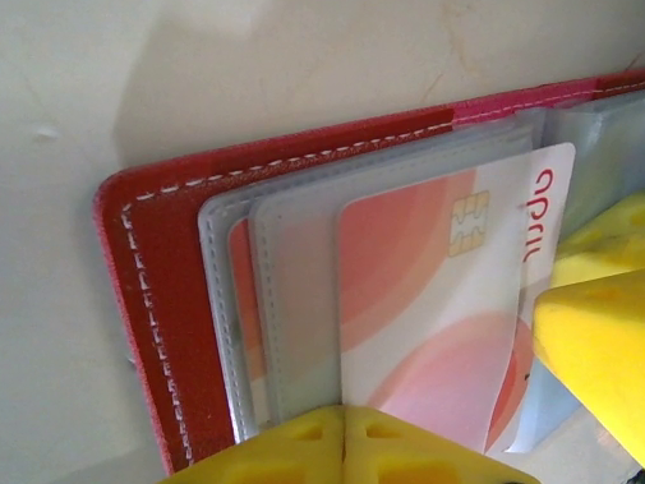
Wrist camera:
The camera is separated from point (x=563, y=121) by 9.9 centimetres.
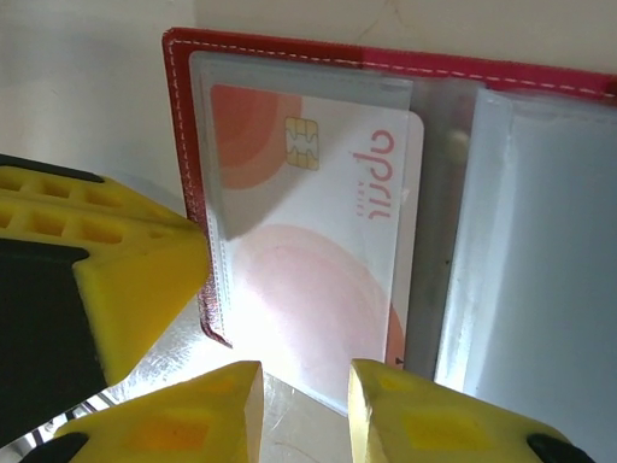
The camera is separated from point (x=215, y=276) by 14.6 centimetres.
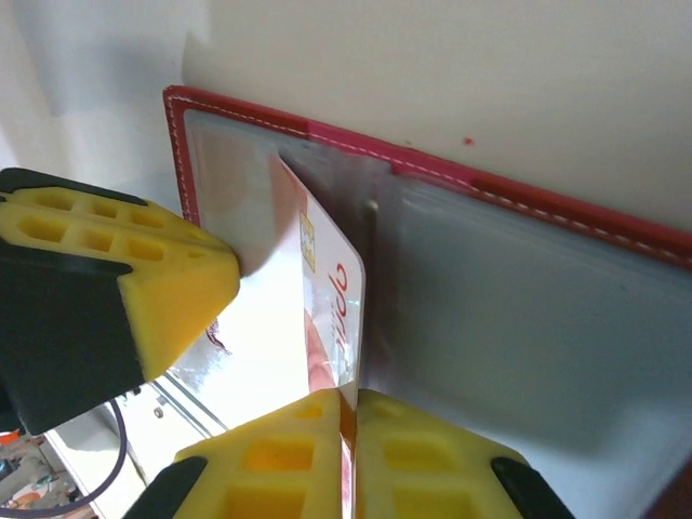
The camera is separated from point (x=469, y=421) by 10.1 centimetres.
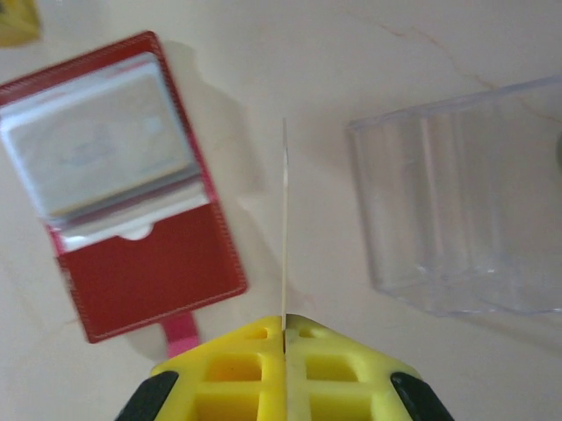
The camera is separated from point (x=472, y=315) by 21.6 centimetres.
